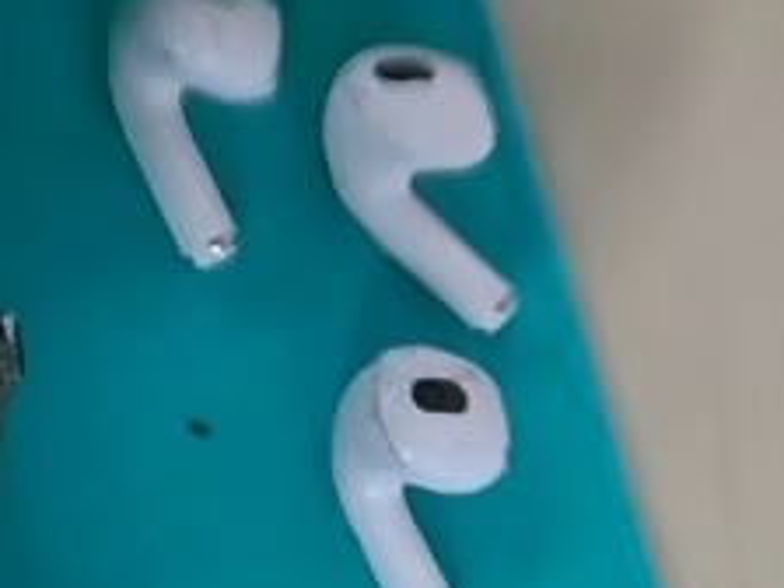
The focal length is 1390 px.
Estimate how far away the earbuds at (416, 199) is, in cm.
16.7
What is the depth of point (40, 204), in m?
0.161
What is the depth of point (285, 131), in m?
0.169
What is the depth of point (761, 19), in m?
0.187
